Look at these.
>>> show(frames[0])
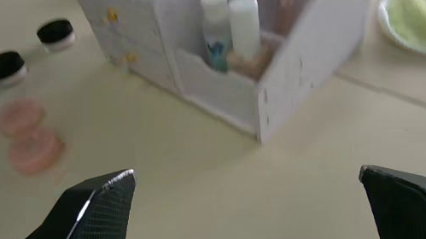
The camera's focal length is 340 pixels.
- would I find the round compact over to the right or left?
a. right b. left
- b
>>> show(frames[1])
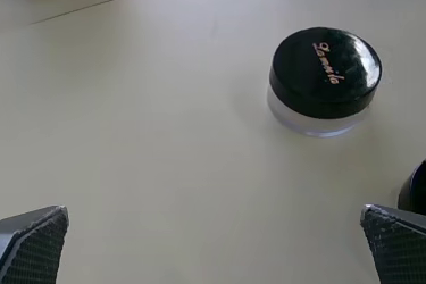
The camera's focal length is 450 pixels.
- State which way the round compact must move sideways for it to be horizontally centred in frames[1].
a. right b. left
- b
